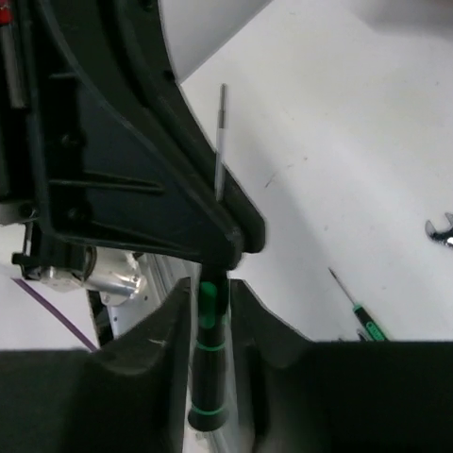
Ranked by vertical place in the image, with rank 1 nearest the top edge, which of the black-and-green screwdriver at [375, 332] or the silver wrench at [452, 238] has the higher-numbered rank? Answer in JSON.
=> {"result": "the black-and-green screwdriver"}
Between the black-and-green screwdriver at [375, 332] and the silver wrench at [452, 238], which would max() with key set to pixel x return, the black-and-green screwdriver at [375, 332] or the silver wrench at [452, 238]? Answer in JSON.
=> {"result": "the silver wrench"}
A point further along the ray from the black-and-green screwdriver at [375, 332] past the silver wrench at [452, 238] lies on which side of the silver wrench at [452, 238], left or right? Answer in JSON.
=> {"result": "right"}
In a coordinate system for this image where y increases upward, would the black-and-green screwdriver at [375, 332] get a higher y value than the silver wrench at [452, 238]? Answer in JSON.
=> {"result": "no"}
